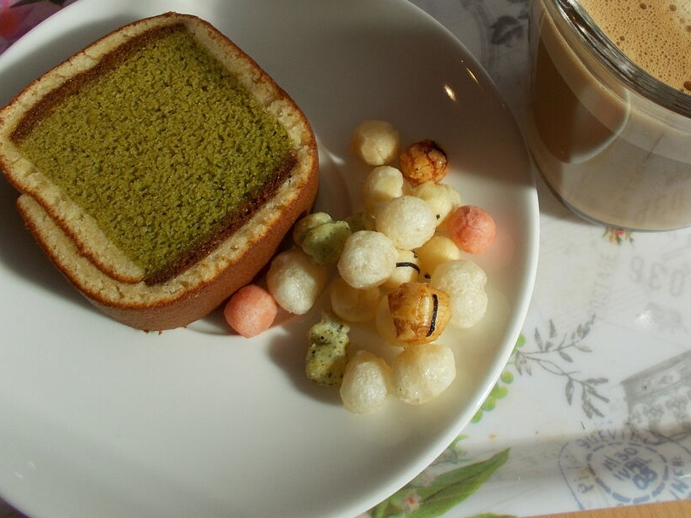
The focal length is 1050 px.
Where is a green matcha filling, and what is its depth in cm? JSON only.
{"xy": [160, 150], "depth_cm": 19.4}
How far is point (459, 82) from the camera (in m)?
0.203
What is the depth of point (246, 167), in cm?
19.3
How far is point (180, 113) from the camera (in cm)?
19.7
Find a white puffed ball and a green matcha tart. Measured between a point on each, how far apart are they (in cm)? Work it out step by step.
White puffed ball: pixel (463, 290), depth ~ 18.0 cm
Green matcha tart: pixel (158, 169), depth ~ 19.2 cm
Offset across the image ~ 5.9 cm
Depth offset = 19.2 - 18.0 = 1.2 cm
Distance = sqrt(offset across the image**2 + depth offset**2) = sqrt(5.9**2 + 1.2**2) = 6.0 cm
